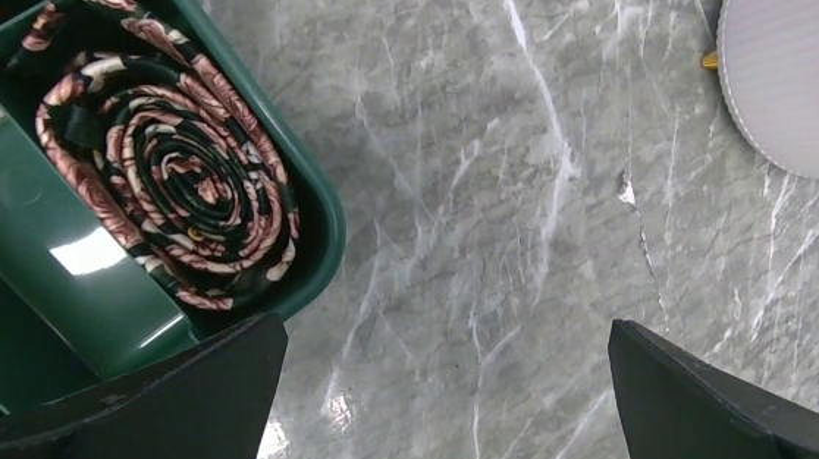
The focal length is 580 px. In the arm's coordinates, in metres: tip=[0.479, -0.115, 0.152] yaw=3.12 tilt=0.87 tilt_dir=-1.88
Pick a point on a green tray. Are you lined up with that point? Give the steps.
Green tray: at (85, 317)
Spot straight below the gripper: (369, 282)
Offset right in the image ≈ -0.121 m
Offset up in the image ≈ -0.013 m
Image right, in the arm's axes = (cos(yaw), sin(yaw)) = (cos(3.12), sin(3.12)) = (-1.000, 0.022)
Image up, in the arm's axes = (-sin(yaw), cos(yaw)) = (-0.022, -1.000)
Move = offset right × image right + offset up × image up = -0.121 × (-1.000, 0.022) + (-0.013) × (-0.022, -1.000) = (0.121, 0.010) m
New position = tip + move = (0.479, -0.115) + (0.121, 0.010) = (0.600, -0.105) m
Length of the move = √(0.121² + 0.010²) = 0.121 m
Lined up (within 0.02 m)? 0.121 ≥ 0.02, so no
